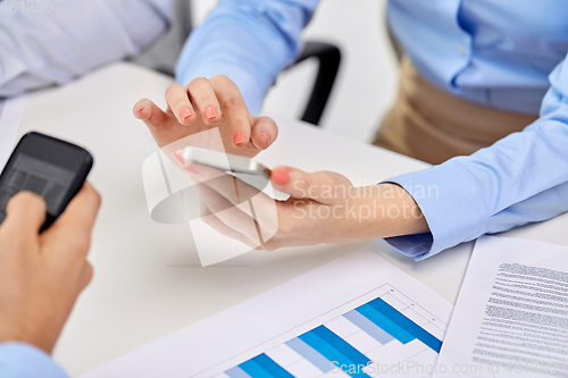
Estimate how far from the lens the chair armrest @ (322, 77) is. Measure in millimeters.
Estimated at 1249 mm.

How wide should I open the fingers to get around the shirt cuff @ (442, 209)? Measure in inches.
Somewhere near 4.6 in.

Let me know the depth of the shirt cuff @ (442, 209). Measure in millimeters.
Roughly 784 mm.

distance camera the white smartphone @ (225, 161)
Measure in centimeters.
Depth: 68.7 cm.

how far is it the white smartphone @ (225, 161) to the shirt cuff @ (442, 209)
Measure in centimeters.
About 24.4 cm, straight-line.

